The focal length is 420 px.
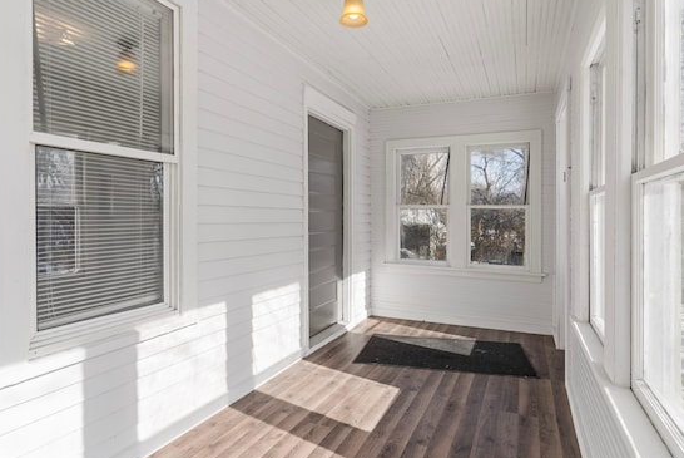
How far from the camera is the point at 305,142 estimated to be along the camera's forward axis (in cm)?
389

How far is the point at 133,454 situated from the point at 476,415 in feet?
6.71

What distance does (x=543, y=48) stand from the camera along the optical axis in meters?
3.51

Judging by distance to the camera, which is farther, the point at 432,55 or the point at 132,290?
the point at 432,55

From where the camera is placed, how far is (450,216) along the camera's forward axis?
5165 millimetres

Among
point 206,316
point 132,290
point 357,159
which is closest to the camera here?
point 132,290

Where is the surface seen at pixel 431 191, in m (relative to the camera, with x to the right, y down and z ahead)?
(1.12, -0.47, 5.30)

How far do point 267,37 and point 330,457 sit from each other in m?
2.95

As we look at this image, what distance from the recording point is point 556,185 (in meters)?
4.32

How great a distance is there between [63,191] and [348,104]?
3441mm

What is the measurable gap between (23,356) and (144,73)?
1.50m

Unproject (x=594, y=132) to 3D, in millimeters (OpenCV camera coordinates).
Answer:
(1514, -578, 2523)

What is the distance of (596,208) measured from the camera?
2433 mm

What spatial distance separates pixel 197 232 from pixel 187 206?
18 centimetres

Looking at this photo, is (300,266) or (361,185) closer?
(300,266)

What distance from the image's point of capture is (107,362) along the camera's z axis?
82.8 inches

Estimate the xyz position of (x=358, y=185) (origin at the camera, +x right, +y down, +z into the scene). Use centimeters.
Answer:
(21, -53, 515)

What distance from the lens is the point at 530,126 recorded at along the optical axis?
15.6 ft

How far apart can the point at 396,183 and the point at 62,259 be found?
13.4 feet

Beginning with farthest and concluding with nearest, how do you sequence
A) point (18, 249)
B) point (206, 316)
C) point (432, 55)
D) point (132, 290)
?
point (432, 55) → point (206, 316) → point (132, 290) → point (18, 249)

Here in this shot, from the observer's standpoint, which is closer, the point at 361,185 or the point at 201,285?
the point at 201,285

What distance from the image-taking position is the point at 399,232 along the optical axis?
5472 millimetres

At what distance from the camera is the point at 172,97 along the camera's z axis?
97.6 inches
